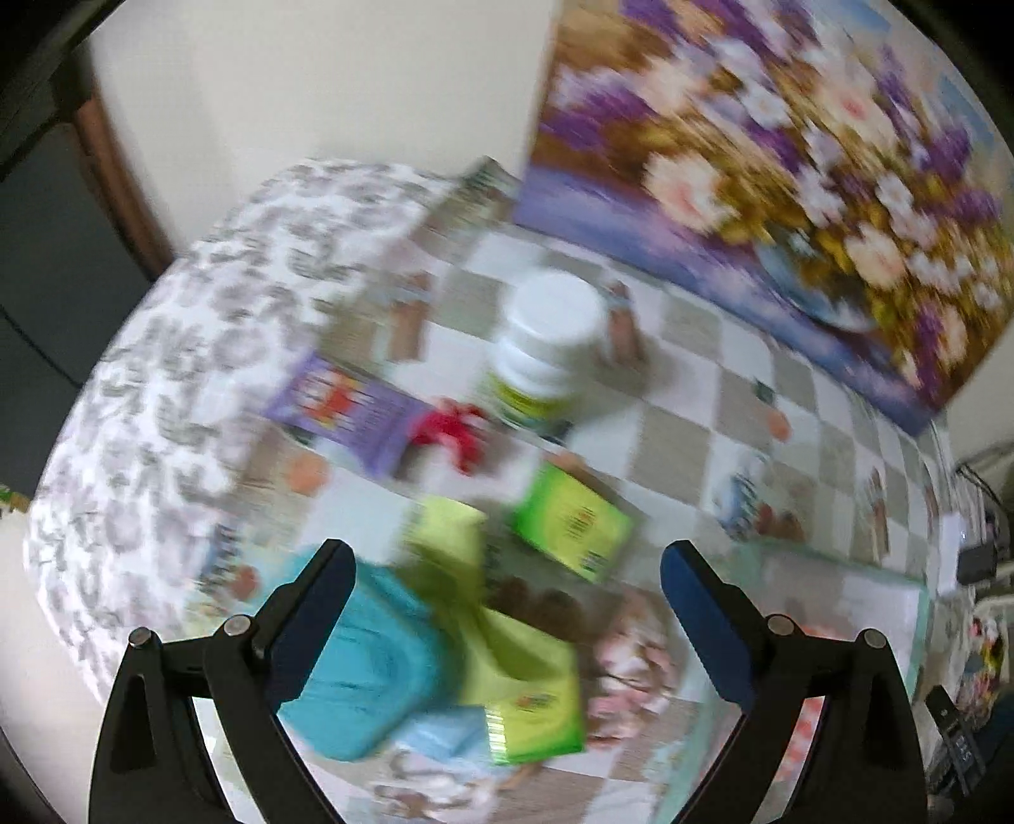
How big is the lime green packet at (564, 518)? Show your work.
Actual size ≈ 6.3 cm
Edge pixels: (527, 495), (617, 551)
Size in pixels = √((617 - 527)² + (551 - 495)²) = 106 px
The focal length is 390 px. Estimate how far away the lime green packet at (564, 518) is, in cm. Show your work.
Depth = focal length × actual size / size in pixels = 390 × 6.3 / 106 = 23.2 cm
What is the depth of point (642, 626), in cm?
20.0
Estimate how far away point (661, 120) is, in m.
0.227
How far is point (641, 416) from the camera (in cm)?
28.0
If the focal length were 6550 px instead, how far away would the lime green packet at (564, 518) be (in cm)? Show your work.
Depth = focal length × actual size / size in pixels = 6550 × 6.3 / 106 = 389.3 cm
